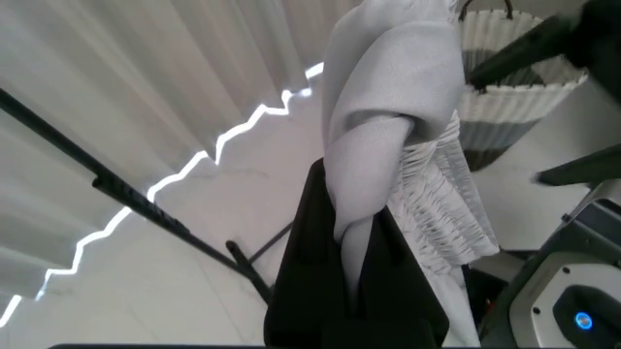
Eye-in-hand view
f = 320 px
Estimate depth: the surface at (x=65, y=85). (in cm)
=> 102.1cm
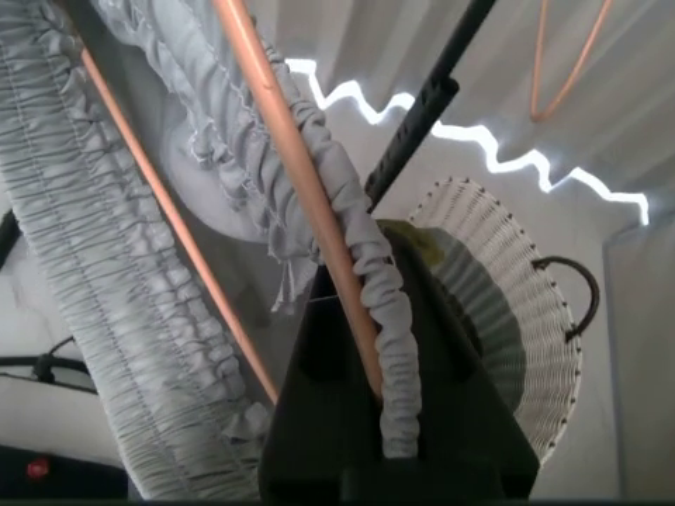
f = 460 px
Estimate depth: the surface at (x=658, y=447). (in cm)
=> 112.4cm
